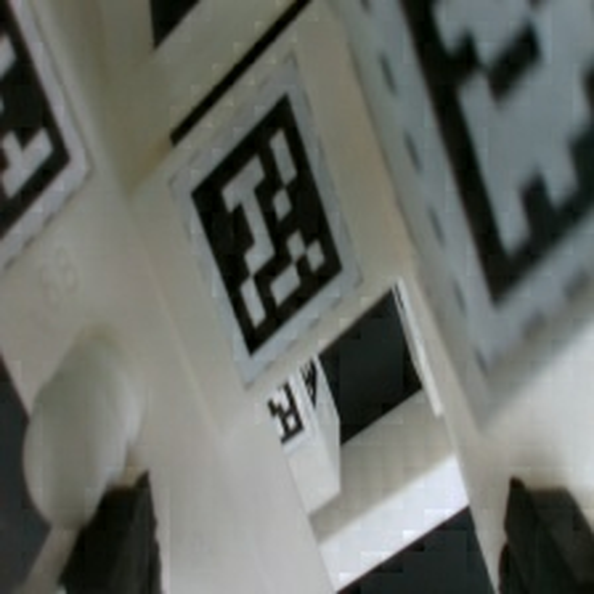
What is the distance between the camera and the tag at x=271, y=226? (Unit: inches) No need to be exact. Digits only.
3

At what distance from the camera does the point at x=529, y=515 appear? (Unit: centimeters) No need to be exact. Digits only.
8

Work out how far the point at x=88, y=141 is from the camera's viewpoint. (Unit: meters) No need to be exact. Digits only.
0.08

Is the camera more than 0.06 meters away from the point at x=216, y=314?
Yes.

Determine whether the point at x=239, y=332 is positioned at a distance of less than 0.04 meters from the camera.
No.

